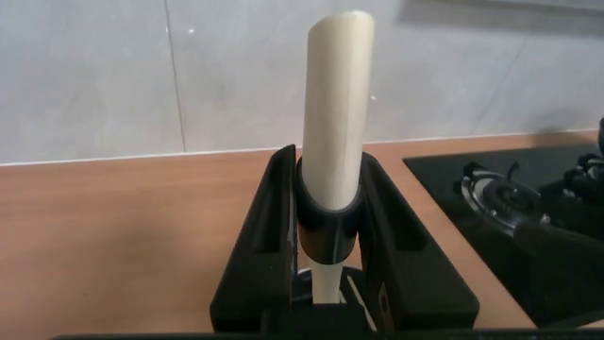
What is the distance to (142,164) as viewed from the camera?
0.59 metres

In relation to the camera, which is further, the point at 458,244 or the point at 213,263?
the point at 458,244

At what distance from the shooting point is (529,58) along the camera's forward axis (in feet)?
2.51

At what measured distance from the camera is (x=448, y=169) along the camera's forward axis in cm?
74.7

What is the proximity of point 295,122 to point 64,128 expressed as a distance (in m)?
0.43

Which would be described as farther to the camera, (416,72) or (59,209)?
(416,72)

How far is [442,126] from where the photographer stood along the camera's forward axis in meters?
0.84

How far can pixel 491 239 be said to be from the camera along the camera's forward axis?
1.961ft

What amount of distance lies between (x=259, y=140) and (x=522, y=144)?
2.681 feet

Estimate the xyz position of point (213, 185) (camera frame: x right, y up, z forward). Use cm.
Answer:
(-16.4, -2.2, 57.9)

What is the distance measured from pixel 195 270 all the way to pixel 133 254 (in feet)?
0.31

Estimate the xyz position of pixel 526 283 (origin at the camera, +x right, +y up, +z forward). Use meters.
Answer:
(0.400, -0.195, 0.532)

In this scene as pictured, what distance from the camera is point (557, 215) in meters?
0.68

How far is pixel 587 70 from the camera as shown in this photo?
866mm

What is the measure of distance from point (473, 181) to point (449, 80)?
0.25 m

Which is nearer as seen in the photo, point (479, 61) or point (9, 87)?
point (9, 87)

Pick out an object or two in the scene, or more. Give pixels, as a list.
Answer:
- knife handle [336,104]

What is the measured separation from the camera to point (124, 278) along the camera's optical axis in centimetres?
41.7
